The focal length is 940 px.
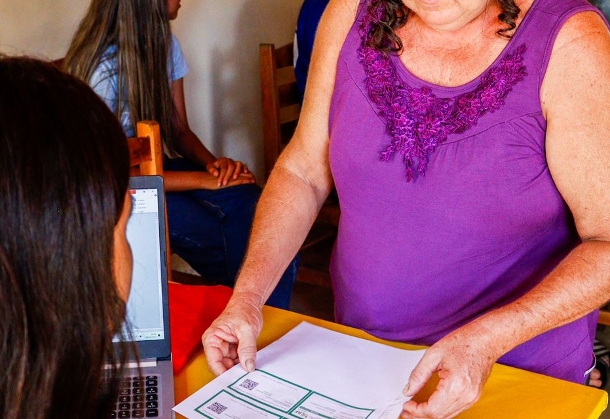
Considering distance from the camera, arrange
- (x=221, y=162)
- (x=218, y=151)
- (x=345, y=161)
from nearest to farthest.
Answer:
(x=345, y=161) → (x=221, y=162) → (x=218, y=151)

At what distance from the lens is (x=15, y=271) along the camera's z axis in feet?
2.20

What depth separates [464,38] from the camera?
146 cm

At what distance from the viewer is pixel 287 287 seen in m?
2.77

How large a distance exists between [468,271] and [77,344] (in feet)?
2.88

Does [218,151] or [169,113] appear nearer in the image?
[169,113]

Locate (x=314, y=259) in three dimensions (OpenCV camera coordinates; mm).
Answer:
(41, 207, 3930)

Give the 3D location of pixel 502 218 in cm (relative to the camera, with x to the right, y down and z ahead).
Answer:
(30, 1, 144)

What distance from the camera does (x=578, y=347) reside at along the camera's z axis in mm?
1548

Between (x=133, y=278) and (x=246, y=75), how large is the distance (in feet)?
8.90

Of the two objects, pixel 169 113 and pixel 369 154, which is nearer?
pixel 369 154

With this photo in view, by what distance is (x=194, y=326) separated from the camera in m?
1.52

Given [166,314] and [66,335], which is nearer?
[66,335]

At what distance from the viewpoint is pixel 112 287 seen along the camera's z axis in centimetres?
74

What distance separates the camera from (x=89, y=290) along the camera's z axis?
2.34ft

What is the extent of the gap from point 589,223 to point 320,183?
0.49m

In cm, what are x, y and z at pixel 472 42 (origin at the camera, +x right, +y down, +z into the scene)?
(26, -26, 145)

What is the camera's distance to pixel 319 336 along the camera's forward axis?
148cm

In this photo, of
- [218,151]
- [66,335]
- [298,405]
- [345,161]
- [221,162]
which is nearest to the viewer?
[66,335]

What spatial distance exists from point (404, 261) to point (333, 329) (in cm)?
16

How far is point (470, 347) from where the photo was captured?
1252 mm

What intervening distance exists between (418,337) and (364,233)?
0.62 ft

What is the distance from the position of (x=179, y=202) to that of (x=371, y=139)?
4.88 ft
